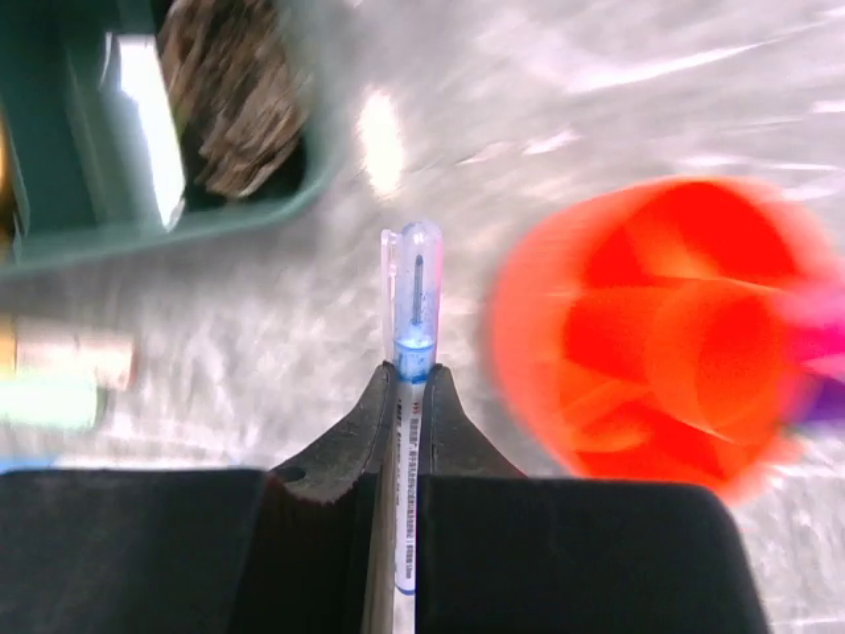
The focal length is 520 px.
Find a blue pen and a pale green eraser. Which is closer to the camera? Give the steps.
Blue pen: at (412, 254), depth ~ 11.3 cm
Pale green eraser: at (33, 399), depth ~ 26.2 cm
Depths: 11.3 < 26.2
Answer: blue pen
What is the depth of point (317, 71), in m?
0.28
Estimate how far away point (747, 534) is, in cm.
35.4
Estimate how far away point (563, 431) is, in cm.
21.5
